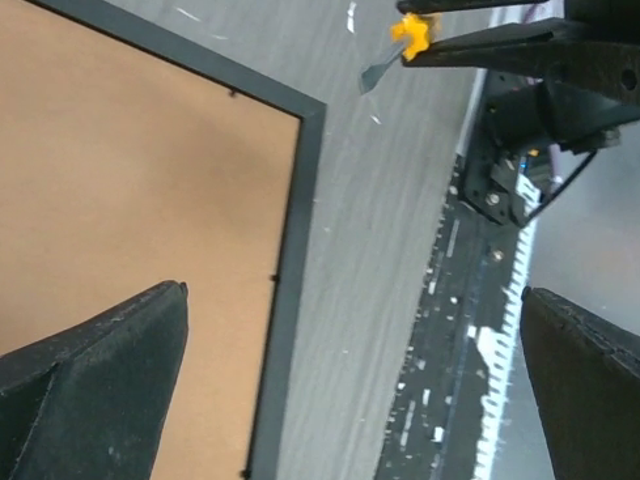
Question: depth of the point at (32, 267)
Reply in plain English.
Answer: Roughly 30.0cm from the viewpoint.

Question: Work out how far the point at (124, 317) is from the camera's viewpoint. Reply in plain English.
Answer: 11.5cm.

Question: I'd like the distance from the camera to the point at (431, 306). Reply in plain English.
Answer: Looks like 48.4cm.

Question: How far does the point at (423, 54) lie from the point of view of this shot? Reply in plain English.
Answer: 23.9cm.

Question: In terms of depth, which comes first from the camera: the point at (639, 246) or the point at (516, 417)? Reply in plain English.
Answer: The point at (516, 417) is nearer.

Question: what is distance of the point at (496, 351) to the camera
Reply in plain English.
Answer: 52.0cm.

